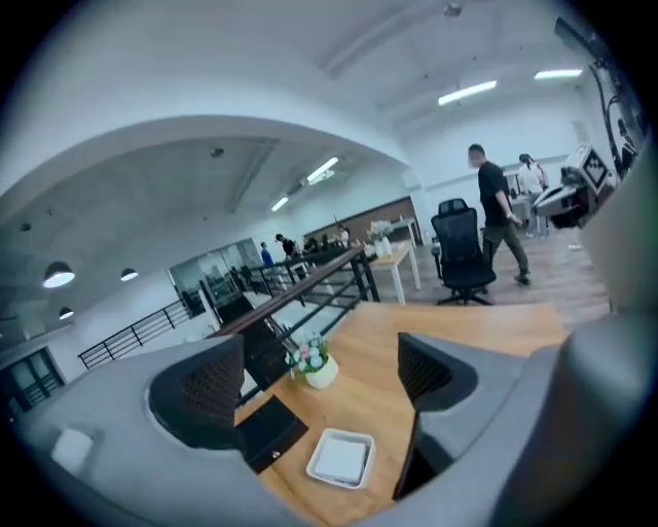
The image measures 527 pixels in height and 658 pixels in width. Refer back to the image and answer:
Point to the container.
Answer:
(320, 477)

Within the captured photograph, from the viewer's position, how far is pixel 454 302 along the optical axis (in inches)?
59.08

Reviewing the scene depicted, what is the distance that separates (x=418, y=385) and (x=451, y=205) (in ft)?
6.59

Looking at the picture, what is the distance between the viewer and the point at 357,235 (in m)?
5.70

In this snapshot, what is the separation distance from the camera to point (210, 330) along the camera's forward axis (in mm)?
4182

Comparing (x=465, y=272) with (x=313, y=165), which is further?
(x=313, y=165)

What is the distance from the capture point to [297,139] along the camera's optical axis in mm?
1244

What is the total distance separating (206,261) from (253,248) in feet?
5.89

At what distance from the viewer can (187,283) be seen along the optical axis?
420.9cm

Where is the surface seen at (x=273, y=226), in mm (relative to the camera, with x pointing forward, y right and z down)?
(6107, -2136, -1384)

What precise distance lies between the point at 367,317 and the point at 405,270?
102.04 inches

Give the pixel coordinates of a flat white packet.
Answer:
(339,456)

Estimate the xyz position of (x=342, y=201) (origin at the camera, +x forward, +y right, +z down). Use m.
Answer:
(5.527, 0.619, -2.208)

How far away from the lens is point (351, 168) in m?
4.84

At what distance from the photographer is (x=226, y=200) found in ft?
15.55

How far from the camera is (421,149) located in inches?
130.67

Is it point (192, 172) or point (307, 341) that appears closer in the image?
point (307, 341)

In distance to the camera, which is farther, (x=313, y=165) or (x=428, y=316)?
(x=313, y=165)

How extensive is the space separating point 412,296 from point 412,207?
333.8cm
